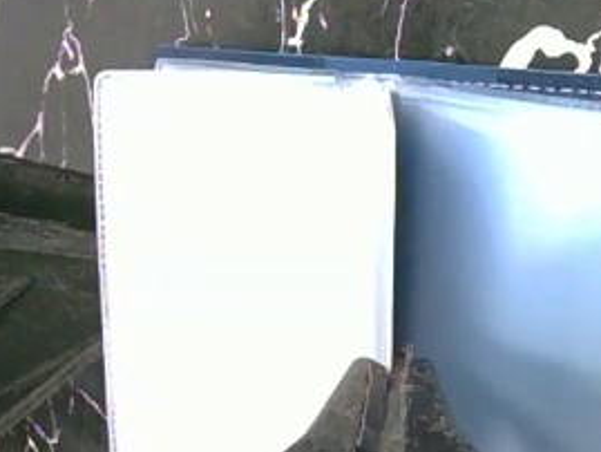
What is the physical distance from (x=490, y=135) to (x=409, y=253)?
0.023 metres

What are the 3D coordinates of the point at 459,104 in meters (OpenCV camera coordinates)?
(0.025, -0.019, 0.149)

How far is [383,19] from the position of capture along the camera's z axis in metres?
0.188

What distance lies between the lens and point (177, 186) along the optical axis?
0.519ft

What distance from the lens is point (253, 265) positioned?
0.512ft

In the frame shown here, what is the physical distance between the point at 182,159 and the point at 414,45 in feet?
0.174

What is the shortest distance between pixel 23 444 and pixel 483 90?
0.758 feet

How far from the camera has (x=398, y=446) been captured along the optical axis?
0.331 feet

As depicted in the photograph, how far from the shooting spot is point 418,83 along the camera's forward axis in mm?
163

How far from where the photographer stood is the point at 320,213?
0.150 meters

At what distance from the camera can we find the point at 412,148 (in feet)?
0.496

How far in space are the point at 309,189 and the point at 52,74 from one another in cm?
15.1

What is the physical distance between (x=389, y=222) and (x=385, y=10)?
57 mm

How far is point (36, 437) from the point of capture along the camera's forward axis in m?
0.326

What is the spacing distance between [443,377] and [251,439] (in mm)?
34

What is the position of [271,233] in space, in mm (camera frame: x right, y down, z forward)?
(-4, 1, 154)

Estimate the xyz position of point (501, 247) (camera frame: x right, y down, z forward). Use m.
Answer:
(0.031, 0.003, 0.146)

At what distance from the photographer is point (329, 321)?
15.4 centimetres
